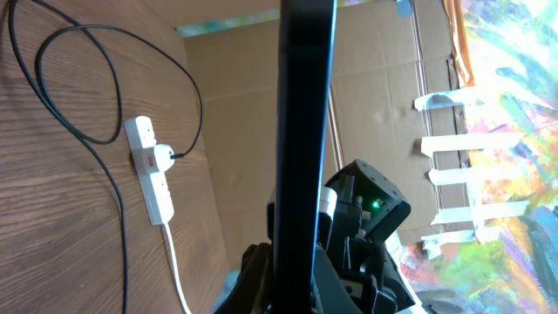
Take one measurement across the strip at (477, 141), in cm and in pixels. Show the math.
Physical size ≈ 32.0 cm
Endpoints: (421, 147), (520, 138)
Size in pixels = √((520 − 421)² + (147 − 138)²) = 99 px
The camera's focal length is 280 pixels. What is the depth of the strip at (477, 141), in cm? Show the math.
Distance = focal length × physical size ÷ size in pixels = 280 × 32.0 ÷ 99 = 90.5 cm
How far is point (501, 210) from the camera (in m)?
0.933
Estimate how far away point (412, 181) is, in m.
0.934
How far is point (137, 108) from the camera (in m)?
0.560
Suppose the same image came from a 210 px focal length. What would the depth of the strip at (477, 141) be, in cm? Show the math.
Distance = focal length × physical size ÷ size in pixels = 210 × 32.0 ÷ 99 = 67.9 cm
